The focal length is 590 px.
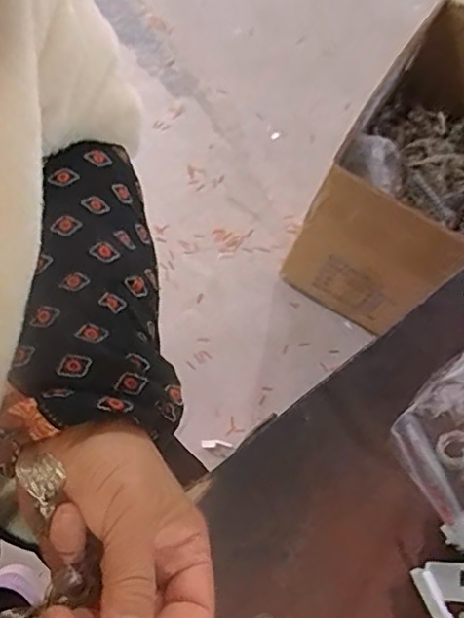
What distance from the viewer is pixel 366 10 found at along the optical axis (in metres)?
1.482

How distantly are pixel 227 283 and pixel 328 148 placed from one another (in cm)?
37.0

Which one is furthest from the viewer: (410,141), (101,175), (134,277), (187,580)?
(410,141)

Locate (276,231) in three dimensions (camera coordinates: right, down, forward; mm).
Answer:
(77, -138, 1248)

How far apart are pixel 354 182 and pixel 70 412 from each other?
76.7 centimetres

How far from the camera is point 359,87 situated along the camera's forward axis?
1.423 meters

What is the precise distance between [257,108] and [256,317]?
0.445m

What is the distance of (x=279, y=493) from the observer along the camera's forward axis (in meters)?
0.320

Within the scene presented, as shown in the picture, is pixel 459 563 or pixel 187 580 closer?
pixel 187 580

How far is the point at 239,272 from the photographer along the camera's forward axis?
1.225 m

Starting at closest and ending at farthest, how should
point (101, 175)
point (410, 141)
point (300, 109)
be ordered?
1. point (101, 175)
2. point (410, 141)
3. point (300, 109)

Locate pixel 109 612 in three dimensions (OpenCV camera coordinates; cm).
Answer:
(-4.4, 11.2, 19.5)

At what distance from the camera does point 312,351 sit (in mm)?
1173

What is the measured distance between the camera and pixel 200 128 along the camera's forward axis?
135.8 cm

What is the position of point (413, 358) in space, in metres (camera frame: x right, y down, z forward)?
(0.103, 0.033, 0.366)

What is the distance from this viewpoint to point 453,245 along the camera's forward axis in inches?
35.24

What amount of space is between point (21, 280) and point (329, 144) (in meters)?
1.210

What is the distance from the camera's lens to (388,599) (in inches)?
12.01

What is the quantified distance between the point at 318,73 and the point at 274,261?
493 millimetres

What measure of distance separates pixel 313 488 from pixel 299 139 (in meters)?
1.138

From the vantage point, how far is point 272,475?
32.3 centimetres

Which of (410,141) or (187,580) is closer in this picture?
(187,580)
